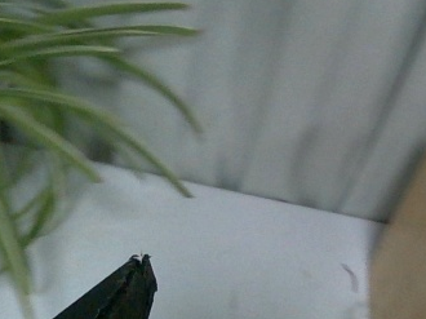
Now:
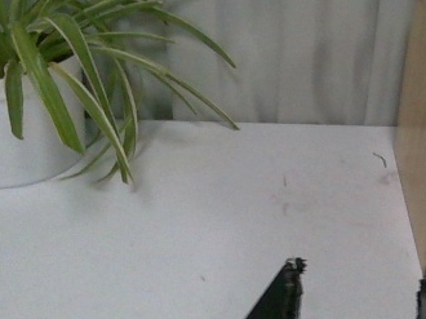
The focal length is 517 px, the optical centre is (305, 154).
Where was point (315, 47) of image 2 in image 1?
[303, 129]
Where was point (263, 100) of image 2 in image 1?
[227, 166]
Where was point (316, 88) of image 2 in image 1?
[293, 169]
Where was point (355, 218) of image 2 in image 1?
out of view
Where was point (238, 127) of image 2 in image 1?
[191, 194]
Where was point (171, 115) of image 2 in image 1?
[112, 160]
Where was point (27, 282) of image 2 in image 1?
out of view
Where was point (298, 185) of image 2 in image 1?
[249, 308]
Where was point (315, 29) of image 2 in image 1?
[308, 111]
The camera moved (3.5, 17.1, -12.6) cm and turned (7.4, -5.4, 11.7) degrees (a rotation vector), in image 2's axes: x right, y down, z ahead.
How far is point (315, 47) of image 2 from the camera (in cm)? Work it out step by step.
Same point in image 1: (303, 129)
Lens distortion: small
With the camera's turn undone = (303, 129) rotated by (-7.4, 5.4, -11.7) degrees = (353, 191)
Parallax in y = 191 - 47 = 144 px
Pixels from centre = 191 - 154 = 37 px
Depth = (focal length * move down - pixels from centre * move ahead) / parallax = (517 * 17.1 - 37 * (-12.6)) / 144 = (8840.7 - (-466.2)) / 144 = 9306.9 / 144 = 64.6 cm
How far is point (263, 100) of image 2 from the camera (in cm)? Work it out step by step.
Same point in image 1: (227, 166)
Lens distortion: small
With the camera's turn undone = (227, 166) rotated by (-7.4, 5.4, -11.7) degrees = (286, 243)
Parallax in y = 243 - 100 = 143 px
Pixels from centre = 243 - 154 = 89 px
Depth = (focal length * move down - pixels from centre * move ahead) / parallax = (517 * 17.1 - 89 * (-12.6)) / 143 = (8840.7 - (-1121.4)) / 143 = 9962.1 / 143 = 69.7 cm
